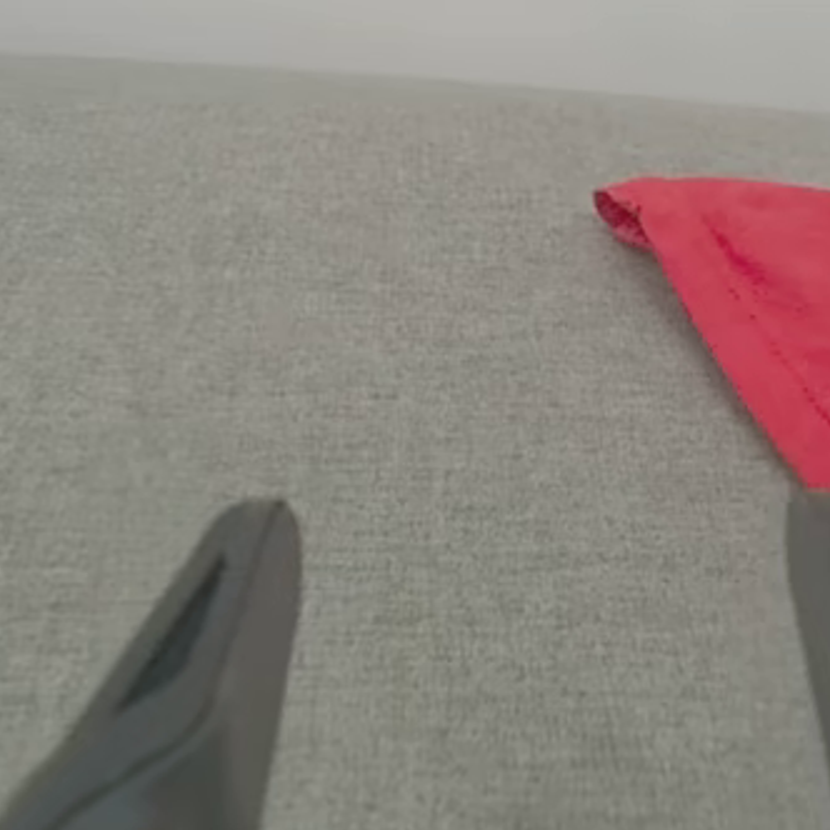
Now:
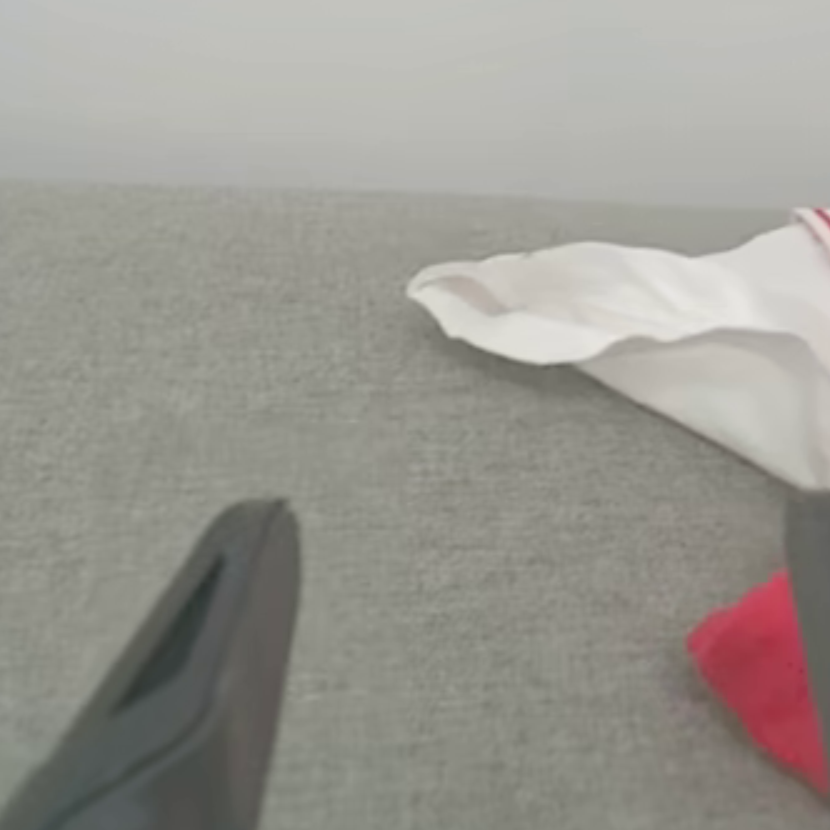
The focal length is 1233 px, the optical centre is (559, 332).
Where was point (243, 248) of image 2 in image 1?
[320, 102]
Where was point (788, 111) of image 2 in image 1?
[825, 41]
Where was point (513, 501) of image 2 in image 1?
[543, 285]
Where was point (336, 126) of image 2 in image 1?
[404, 39]
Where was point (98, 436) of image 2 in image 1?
[194, 225]
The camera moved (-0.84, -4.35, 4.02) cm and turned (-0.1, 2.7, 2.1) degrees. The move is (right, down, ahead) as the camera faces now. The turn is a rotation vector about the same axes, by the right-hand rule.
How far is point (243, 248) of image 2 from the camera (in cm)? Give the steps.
Match in image 1: (320, 102)
Lens distortion: small
With the camera's turn undone = (320, 102) rotated by (0.1, -2.7, -2.1) degrees = (251, 107)
Parallax in y = 107 - 248 = -141 px
Pixels from centre = 107 - 332 = -225 px
Depth = (focal length × move down - pixels from centre × move ahead) / parallax = (1233 × (-4.35) - (-225) × 4.02) / (-141) = (-5363.55 - (-904.5)) / (-141) = -4459.05 / (-141) = 31.6 cm
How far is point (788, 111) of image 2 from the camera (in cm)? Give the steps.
Match in image 1: (825, 41)
Lens distortion: small
With the camera's turn undone = (825, 41) rotated by (0.1, -2.7, -2.1) degrees = (754, 33)
Parallax in y = 33 - 111 = -78 px
Pixels from centre = 33 - 332 = -299 px
Depth = (focal length × move down - pixels from centre × move ahead) / parallax = (1233 × (-4.35) - (-299) × 4.02) / (-78) = (-5363.55 - (-1201.98)) / (-78) = -4161.57 / (-78) = 53.4 cm
